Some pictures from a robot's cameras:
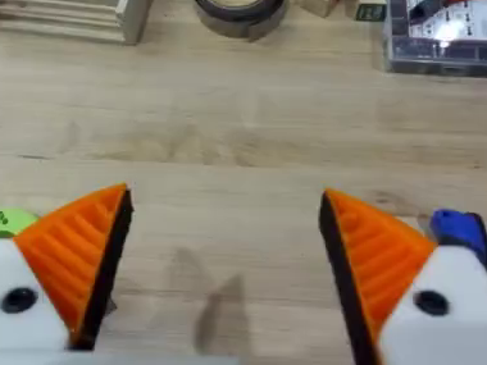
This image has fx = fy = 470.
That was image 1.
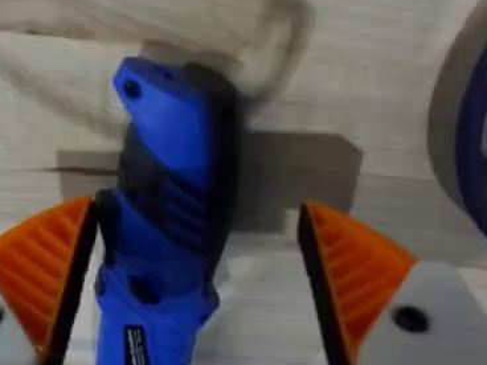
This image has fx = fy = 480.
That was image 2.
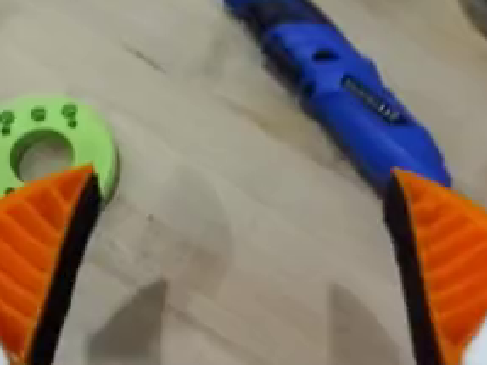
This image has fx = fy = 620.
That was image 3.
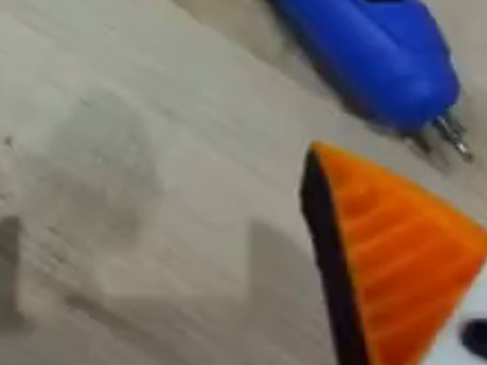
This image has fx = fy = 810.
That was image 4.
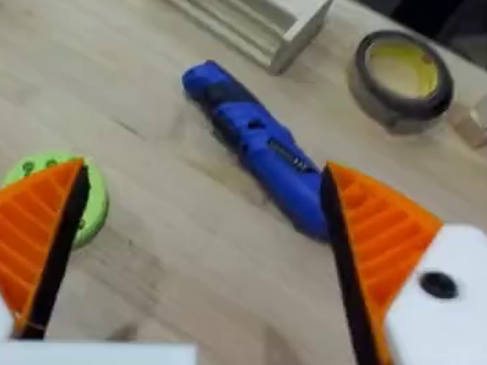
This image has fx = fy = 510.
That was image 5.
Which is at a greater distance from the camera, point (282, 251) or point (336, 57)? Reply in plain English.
The more distant is point (336, 57).
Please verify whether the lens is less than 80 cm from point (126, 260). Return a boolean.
true
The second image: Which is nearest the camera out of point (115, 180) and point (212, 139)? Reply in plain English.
Point (212, 139), it seems.
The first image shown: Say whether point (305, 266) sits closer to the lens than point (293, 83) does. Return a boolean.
true
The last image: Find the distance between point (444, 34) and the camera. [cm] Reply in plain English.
Approximately 187.5 cm.
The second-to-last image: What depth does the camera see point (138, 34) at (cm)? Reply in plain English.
Close to 35.9 cm.
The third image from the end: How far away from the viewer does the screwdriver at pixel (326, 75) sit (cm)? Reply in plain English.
Roughly 39.9 cm from the viewpoint.
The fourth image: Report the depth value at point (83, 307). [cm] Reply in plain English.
Somewhere near 33.7 cm.
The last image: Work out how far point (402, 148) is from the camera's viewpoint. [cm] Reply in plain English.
Its depth is about 54.8 cm.
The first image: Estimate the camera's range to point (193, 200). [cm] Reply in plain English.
I'd estimate 47.0 cm.
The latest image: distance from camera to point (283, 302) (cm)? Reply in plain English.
The depth is 44.6 cm.
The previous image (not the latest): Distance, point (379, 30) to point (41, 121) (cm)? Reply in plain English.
14.5 cm or so.
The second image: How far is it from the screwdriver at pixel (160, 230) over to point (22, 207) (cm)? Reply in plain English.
They're about 8.1 cm apart.
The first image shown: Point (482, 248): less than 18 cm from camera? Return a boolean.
false
